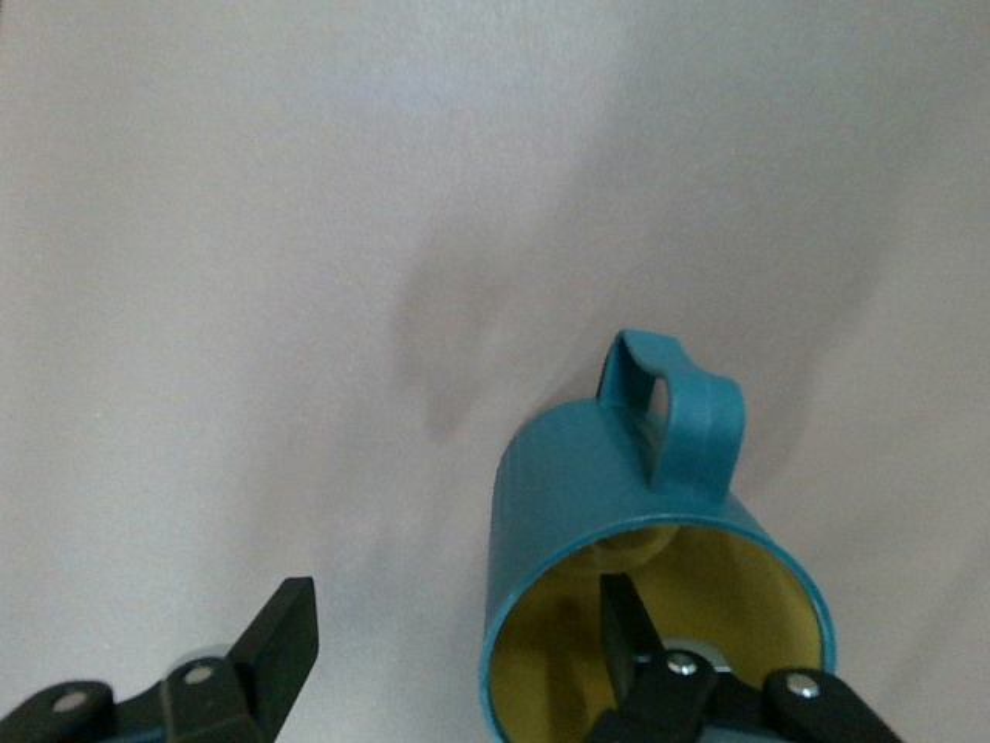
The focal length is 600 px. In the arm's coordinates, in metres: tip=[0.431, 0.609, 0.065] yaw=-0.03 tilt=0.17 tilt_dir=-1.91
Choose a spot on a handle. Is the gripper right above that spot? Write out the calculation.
Handle: pixel (696, 457)
Where the gripper would land: (476, 488)
Error right in the image ≈ 0.054 m
Error up in the image ≈ 0.051 m
Image right, in the arm's axes = (cos(yaw), sin(yaw)) = (cos(-0.03), sin(-0.03)) = (1.000, -0.030)
Image up, in the arm's axes = (-sin(yaw), cos(yaw)) = (0.030, 1.000)
Move = error right · image right + error up · image up = 0.054 · (1.000, -0.030) + 0.051 · (0.030, 1.000) = (0.056, 0.049) m
Target = tip + move = (0.431, 0.609) + (0.056, 0.049) = (0.487, 0.658) m
Length of the move = √(0.056² + 0.049²) = 0.074 m
Lined up (within 0.02 m)? 0.074 ≥ 0.02, so no
